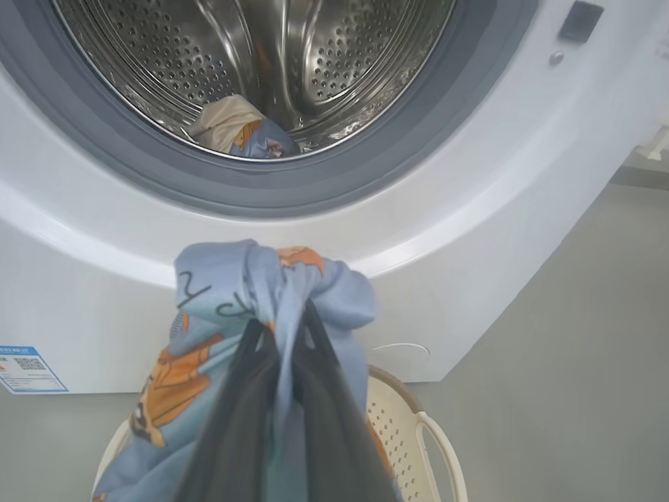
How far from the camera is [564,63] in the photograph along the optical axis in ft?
0.830

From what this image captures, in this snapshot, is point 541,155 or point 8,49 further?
point 541,155

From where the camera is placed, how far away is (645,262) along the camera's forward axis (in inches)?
38.04

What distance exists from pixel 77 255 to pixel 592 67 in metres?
0.405

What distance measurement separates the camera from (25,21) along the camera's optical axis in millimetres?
170

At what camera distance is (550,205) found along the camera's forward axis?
0.315m

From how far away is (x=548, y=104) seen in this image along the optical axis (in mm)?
270

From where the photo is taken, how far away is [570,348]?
2.169 ft

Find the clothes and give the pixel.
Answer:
(238, 279)

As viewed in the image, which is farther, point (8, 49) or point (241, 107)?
point (241, 107)

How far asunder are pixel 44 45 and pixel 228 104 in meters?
0.251

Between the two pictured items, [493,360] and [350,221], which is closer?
[350,221]

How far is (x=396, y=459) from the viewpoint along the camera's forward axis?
37.2 centimetres

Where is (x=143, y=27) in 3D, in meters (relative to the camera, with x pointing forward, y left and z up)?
(0.459, 0.268, 0.317)

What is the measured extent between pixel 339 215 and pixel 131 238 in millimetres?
178

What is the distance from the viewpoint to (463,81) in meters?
0.248

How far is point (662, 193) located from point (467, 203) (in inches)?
62.61

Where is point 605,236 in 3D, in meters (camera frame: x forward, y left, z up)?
(1.031, -0.764, 0.039)
